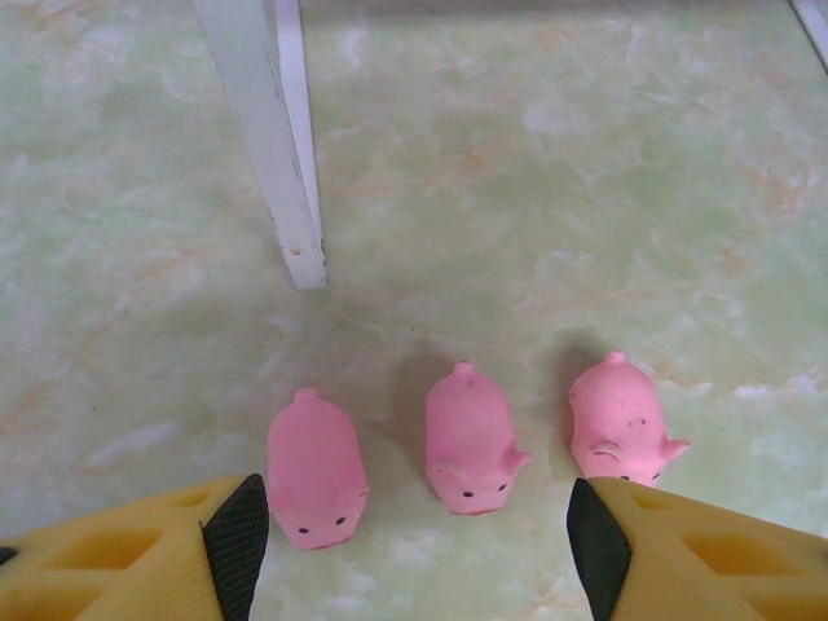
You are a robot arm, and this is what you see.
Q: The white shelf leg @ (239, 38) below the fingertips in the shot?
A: No.
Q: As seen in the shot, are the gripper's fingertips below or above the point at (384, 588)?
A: In the shot, the gripper's fingertips are above the point at (384, 588).
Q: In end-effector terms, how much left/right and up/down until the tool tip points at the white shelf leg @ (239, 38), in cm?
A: Roughly 3.4 centimetres left and 7.1 centimetres up.
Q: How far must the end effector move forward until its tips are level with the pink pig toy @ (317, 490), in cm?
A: 3.7 centimetres in the pointing direction.
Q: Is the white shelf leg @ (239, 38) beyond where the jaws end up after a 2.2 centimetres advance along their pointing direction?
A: Yes.
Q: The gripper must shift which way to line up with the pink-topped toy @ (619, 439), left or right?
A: Right!
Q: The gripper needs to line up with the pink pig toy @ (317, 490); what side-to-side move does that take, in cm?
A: Estimate: 3.1 centimetres left.
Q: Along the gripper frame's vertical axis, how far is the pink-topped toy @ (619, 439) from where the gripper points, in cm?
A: The gripper should go 4.5 centimetres down.
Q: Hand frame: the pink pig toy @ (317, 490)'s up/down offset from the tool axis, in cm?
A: Shift 4.9 centimetres down to line up.
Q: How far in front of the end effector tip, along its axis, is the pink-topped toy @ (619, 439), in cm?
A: Still 5.6 centimetres.
